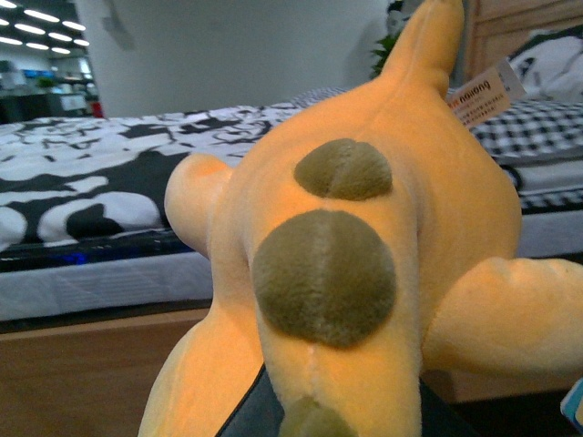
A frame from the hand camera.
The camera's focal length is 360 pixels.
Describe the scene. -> A soft toy fills much of the view, held up close to the camera. Behind it are beds or shelves covered in black-and-white patterned fabric, with wooden panels around them. Ceiling lights are visible in the upper left, in what looks like a large indoor space.
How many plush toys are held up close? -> Just one
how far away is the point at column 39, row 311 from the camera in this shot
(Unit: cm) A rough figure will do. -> 39
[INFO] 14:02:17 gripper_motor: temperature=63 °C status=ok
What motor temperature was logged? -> The logged motor temperature was 63 °C.
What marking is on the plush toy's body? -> Spots
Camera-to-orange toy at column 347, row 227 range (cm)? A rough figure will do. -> 6
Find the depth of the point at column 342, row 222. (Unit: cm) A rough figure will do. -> 6
